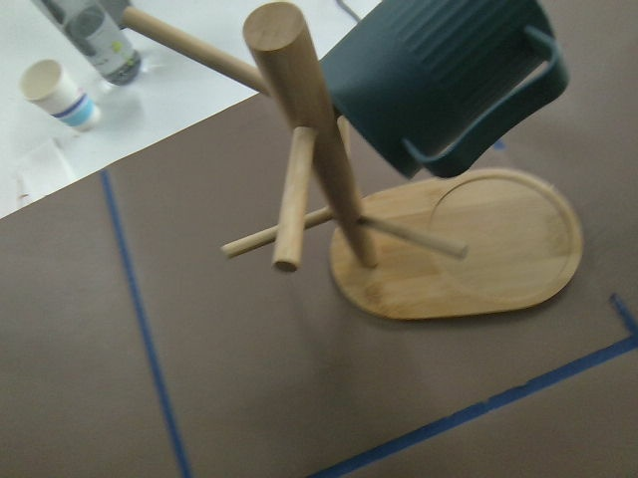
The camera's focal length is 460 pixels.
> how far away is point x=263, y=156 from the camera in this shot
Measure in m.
0.526 meters.
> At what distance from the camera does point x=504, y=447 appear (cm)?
37.7 centimeters.
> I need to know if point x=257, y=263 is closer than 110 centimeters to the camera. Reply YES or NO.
YES.
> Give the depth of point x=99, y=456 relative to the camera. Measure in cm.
53.1 centimeters.
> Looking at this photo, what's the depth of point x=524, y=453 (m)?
0.371 meters.
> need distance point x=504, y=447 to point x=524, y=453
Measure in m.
0.015 meters.
